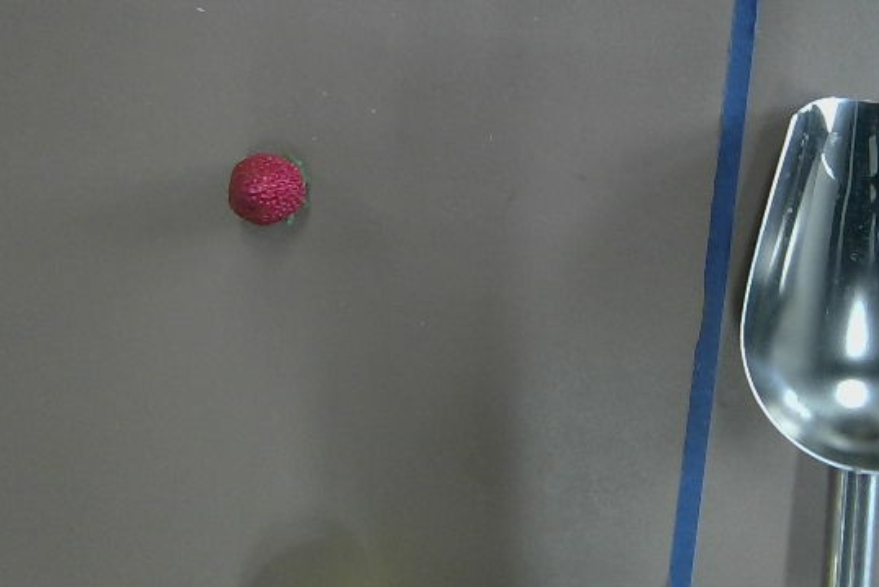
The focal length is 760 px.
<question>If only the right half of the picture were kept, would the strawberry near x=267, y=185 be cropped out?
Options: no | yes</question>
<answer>yes</answer>
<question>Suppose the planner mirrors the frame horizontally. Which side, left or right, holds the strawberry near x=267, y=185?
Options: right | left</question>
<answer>right</answer>
